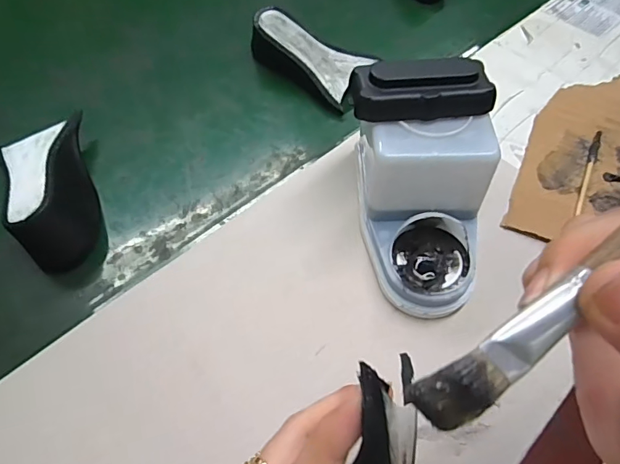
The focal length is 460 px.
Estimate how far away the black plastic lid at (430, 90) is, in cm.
35.3
